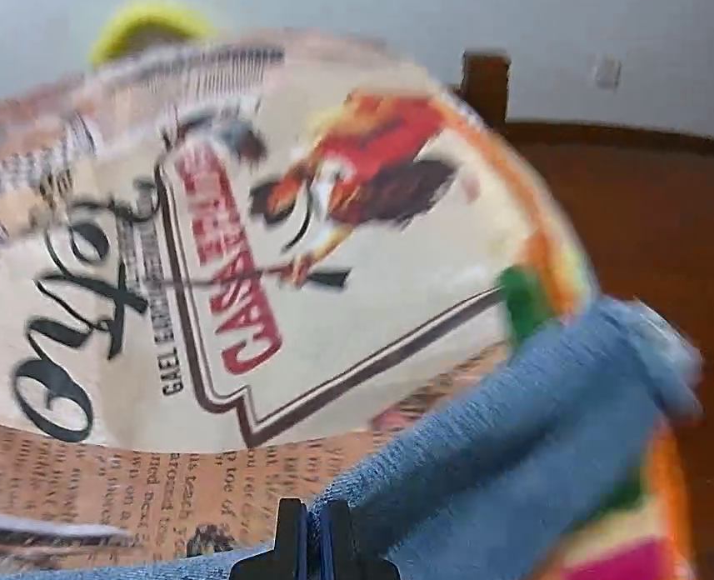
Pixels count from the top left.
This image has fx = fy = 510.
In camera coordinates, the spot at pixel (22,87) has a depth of 116.7 cm.
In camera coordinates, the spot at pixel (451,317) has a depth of 26.4 cm.
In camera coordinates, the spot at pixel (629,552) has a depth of 17.1 cm.
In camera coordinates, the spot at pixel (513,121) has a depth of 146.7 cm.
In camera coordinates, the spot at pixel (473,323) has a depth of 25.7 cm.
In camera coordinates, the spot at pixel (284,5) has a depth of 117.1 cm.
